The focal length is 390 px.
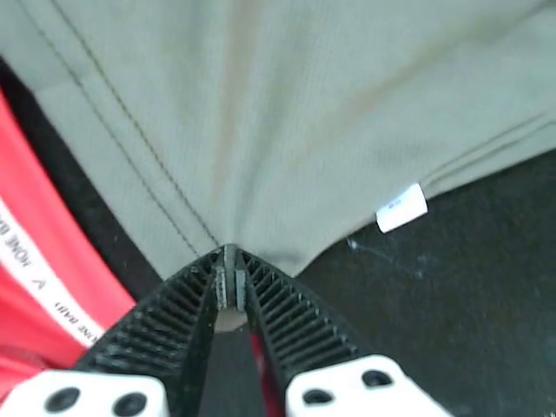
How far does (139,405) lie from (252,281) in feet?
0.172

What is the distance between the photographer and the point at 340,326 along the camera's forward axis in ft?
0.335

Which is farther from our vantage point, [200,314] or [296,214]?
[296,214]

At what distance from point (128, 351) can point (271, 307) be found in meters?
0.040

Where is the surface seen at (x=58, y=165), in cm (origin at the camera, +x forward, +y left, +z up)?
(14.1, 7.4, 1.3)

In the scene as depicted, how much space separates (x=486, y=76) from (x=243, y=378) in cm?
15.8

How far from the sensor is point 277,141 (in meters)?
0.145

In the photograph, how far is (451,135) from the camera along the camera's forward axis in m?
0.150

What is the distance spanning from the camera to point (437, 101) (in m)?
0.149

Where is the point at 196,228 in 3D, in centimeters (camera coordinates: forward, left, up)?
(14.9, 2.7, -0.9)

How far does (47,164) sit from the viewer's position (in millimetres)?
139

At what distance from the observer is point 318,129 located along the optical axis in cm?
14.6

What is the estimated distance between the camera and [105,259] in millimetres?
149

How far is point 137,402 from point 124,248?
0.077m

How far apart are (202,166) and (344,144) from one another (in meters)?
0.054

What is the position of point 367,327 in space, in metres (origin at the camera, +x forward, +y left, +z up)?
(0.177, -0.044, -0.056)

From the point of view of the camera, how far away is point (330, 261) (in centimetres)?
16.5

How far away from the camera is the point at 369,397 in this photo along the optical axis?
81mm

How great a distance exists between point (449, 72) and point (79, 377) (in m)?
0.152
